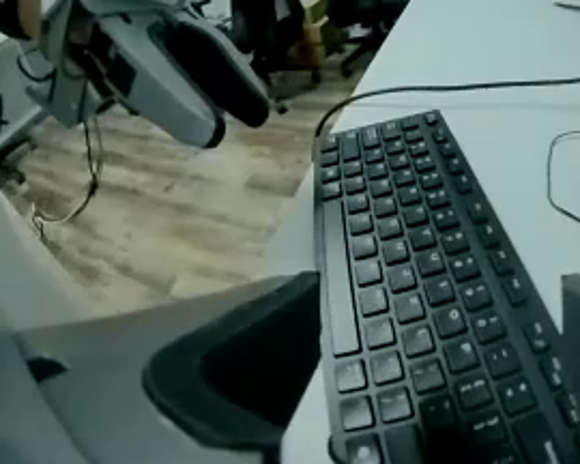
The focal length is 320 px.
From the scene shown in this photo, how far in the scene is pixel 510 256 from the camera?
0.587 ft

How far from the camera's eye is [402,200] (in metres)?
0.235

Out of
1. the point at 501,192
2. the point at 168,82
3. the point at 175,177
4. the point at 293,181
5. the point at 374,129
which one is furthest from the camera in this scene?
the point at 175,177

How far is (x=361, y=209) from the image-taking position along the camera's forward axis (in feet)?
0.806

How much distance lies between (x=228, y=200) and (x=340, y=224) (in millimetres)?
1361

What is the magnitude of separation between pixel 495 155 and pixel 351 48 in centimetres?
235.6

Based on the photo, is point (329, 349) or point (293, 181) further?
point (293, 181)

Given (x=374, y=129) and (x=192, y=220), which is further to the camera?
(x=192, y=220)

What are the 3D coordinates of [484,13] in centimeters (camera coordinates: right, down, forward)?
(37.0, -43.8, 47.0)

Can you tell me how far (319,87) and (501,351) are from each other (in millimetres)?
2072

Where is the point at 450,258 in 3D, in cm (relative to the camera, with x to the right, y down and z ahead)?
(10.0, 2.2, 19.7)

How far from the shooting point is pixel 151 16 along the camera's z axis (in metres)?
0.212

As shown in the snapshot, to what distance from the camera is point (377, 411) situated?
172 mm

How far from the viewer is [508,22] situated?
1.393ft

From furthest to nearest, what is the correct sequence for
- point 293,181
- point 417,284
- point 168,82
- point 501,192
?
point 293,181, point 501,192, point 417,284, point 168,82

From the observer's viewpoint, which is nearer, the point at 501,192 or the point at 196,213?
the point at 501,192

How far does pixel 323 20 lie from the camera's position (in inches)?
79.31

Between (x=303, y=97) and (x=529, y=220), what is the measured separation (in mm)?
1919

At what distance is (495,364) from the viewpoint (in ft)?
0.507

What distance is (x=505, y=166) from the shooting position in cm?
24.7

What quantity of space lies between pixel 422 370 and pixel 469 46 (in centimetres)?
48.0

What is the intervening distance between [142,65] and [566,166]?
1.110 feet

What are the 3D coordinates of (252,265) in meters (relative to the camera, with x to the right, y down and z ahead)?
(-0.139, 0.123, 1.319)
